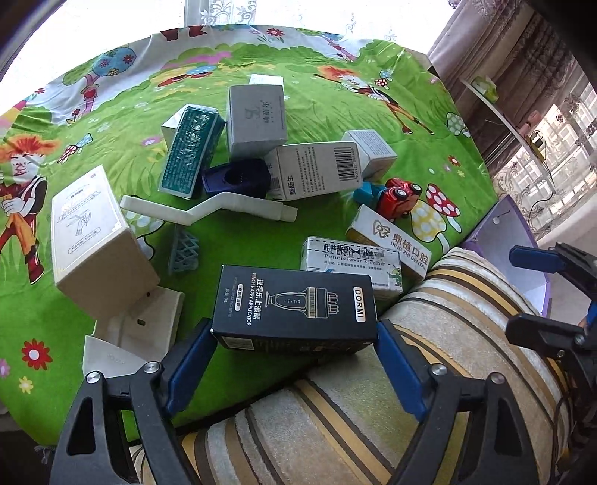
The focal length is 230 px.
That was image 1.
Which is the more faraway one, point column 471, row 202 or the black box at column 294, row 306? point column 471, row 202
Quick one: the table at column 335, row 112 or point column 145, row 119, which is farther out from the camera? the table at column 335, row 112
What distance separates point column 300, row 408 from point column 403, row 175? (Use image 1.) 26.0cm
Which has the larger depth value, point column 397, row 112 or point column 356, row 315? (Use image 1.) point column 397, row 112
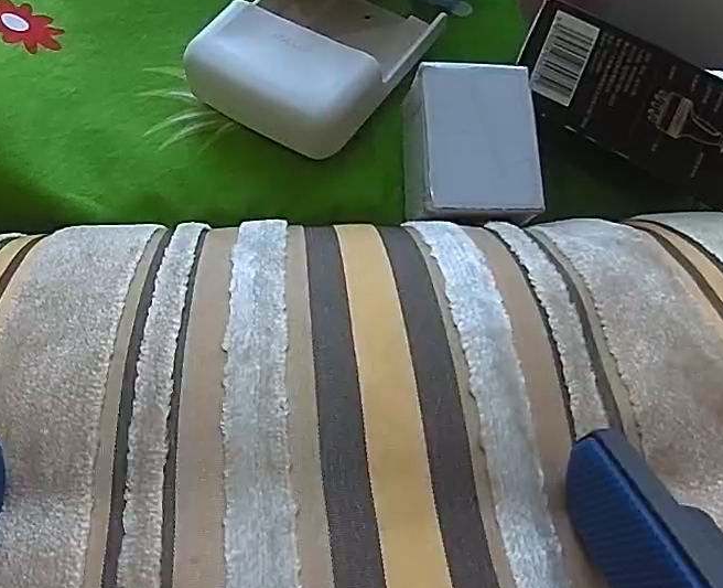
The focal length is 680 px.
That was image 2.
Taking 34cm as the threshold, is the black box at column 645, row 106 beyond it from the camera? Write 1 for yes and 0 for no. 0
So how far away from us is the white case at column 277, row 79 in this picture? 20.4cm
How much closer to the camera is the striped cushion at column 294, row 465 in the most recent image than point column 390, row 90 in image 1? 26.6cm
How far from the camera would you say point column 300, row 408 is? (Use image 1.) 10.9cm
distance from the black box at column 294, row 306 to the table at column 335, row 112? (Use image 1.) 28.4cm
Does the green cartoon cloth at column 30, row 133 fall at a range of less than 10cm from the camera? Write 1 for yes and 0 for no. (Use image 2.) 0
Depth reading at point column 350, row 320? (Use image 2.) 12.8cm
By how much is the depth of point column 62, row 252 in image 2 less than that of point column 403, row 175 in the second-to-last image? 9.2cm
